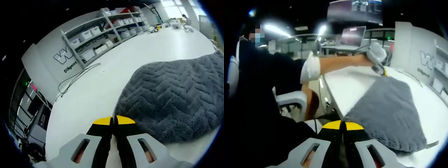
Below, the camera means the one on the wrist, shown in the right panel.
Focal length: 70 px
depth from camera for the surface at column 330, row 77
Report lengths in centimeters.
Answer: It's 30.7cm away.
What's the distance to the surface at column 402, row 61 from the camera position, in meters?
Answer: Depth: 1.815m.
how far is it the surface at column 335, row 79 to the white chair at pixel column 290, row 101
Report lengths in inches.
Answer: About 8.6in apart.
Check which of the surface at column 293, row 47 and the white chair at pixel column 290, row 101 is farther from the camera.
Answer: The surface at column 293, row 47 is more distant.
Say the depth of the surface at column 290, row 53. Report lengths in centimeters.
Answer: The surface at column 290, row 53 sits about 348.0cm away.
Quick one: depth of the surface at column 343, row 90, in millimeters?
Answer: Its depth is about 231mm.
